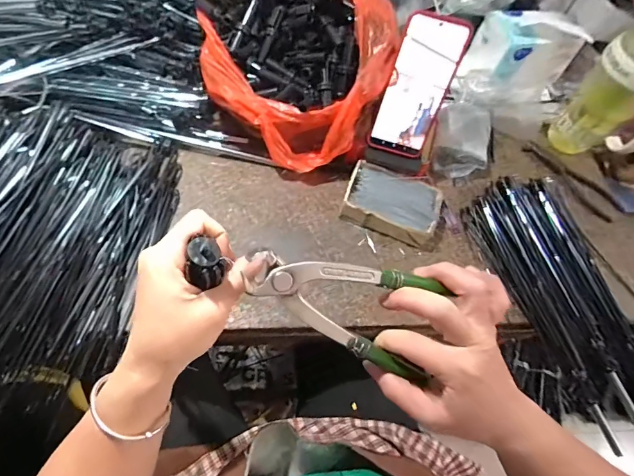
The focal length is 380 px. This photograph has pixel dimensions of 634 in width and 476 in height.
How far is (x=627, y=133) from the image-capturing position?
0.67 meters

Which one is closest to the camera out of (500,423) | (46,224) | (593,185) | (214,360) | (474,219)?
(500,423)

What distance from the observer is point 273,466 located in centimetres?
31.5

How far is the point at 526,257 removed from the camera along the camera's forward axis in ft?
1.87

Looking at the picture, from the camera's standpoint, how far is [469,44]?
776 millimetres

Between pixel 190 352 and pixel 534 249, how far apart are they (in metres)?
0.52

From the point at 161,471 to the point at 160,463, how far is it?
0.01 metres

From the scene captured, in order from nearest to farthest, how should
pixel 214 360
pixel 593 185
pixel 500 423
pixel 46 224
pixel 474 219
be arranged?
pixel 500 423 → pixel 46 224 → pixel 474 219 → pixel 593 185 → pixel 214 360

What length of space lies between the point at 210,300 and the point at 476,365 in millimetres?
174

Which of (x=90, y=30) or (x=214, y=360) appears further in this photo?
(x=214, y=360)

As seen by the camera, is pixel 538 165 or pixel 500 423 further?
pixel 538 165

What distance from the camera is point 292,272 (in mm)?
244

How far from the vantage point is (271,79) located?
527 millimetres

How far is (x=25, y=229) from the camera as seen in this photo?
419 millimetres

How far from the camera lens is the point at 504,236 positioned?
0.58m

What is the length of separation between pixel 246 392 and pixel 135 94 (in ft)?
2.96

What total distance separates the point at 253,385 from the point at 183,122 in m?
0.85

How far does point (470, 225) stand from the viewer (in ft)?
1.96

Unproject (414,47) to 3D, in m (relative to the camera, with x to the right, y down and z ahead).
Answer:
(0.116, -0.232, 0.500)

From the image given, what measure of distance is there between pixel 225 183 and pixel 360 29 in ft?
0.88

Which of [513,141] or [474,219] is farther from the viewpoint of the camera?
[513,141]

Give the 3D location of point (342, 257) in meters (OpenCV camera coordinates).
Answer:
(0.033, 0.027, 0.532)

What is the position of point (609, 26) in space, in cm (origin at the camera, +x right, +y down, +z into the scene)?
(48.0, -34.7, 71.1)
